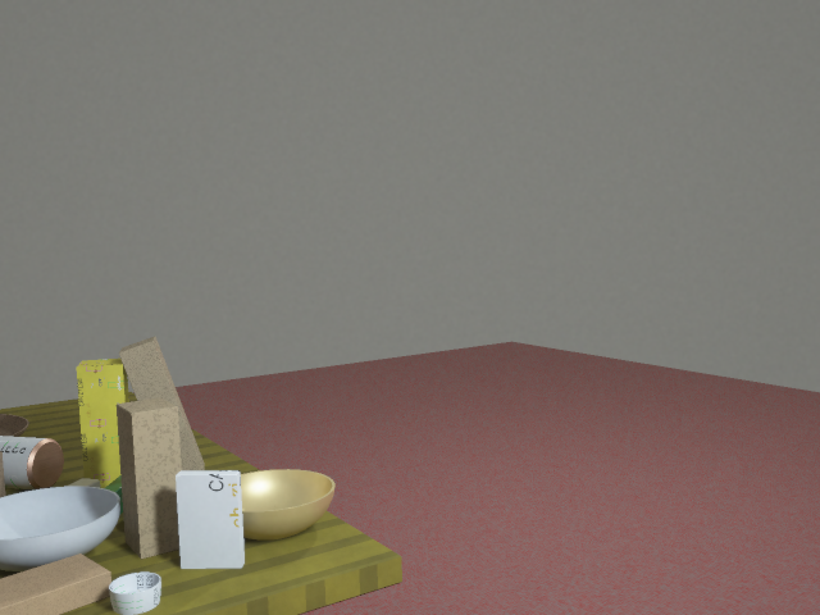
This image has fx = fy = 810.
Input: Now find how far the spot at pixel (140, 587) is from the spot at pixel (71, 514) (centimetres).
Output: about 20.4 centimetres
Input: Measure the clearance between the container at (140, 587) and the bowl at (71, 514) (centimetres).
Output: about 7.8 centimetres
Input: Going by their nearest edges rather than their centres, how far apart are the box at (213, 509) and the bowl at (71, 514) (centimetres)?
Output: about 7.9 centimetres
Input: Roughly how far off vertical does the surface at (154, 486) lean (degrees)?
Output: about 0 degrees
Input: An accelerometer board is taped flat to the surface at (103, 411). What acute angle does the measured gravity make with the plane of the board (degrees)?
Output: about 0 degrees
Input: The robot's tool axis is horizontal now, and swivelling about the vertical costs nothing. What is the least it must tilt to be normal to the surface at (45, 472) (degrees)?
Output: about 0 degrees
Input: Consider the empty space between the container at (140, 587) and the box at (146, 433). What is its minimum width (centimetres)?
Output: about 8.0 centimetres
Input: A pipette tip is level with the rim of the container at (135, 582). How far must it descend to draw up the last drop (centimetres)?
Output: about 1.6 centimetres
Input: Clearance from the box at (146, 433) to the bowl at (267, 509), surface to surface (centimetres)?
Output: about 2.4 centimetres
